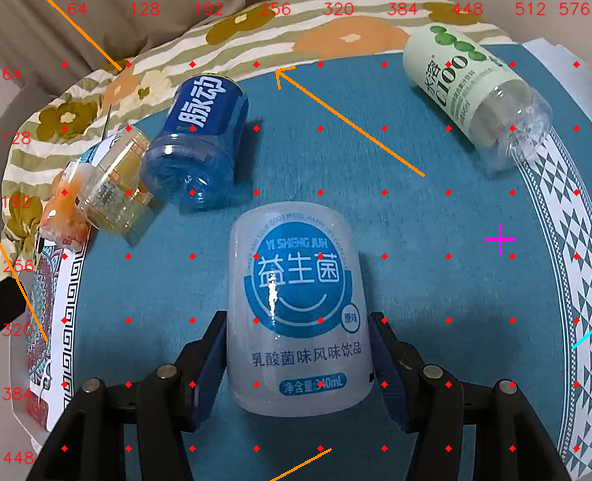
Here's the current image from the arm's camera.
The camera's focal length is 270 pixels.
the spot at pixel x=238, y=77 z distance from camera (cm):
58.4
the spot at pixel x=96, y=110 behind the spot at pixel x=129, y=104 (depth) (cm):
12.3
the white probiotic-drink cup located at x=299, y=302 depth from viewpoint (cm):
8.7
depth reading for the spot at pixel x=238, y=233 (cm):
10.3
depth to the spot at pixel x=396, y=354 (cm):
8.1
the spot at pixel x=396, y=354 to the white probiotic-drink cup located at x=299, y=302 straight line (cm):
3.8
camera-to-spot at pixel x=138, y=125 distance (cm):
28.8
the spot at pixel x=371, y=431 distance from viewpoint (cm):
11.1
